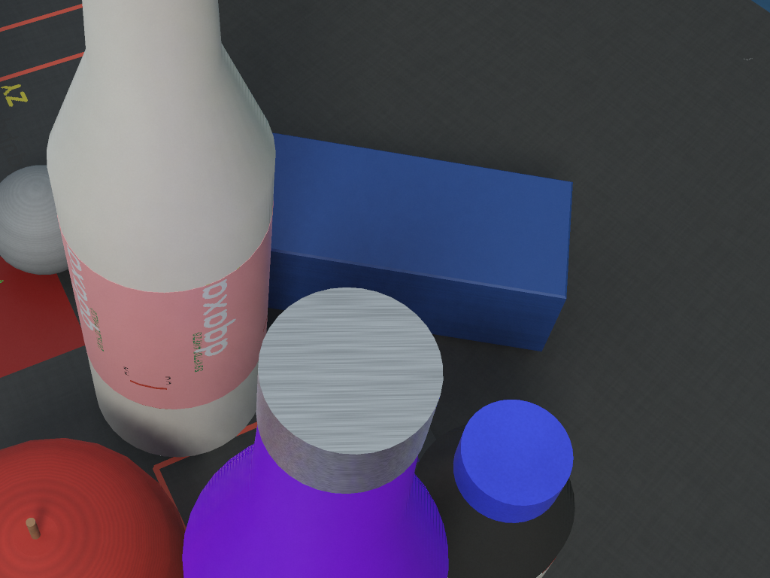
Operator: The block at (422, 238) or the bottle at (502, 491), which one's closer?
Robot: bottle
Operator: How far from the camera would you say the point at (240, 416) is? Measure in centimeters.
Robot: 43.1
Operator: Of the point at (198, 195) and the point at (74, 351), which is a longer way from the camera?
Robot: point at (74, 351)
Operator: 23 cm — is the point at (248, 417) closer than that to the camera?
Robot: nope
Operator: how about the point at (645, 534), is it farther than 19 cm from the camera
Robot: yep
